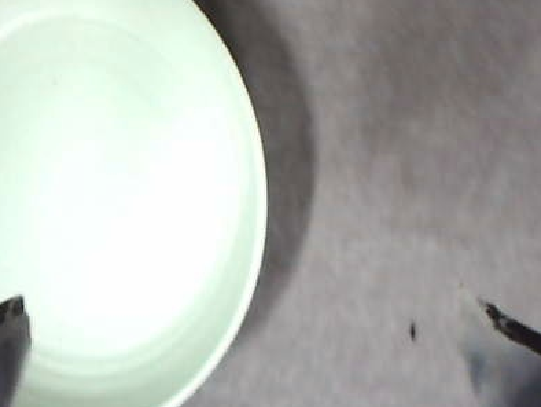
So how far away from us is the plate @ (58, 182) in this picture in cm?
Its depth is about 26.9 centimeters.
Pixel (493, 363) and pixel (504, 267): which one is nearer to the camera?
It's pixel (493, 363).
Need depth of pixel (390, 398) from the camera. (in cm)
I'd say 23.4 centimeters.
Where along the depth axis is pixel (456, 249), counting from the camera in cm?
Estimated at 22.2 centimeters.
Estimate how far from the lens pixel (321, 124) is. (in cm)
Pixel (321, 124) sits about 23.4 centimeters away.
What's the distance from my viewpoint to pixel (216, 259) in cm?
Close to 24.8 centimeters.
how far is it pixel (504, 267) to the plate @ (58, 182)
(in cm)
Approximately 18.4 centimeters.
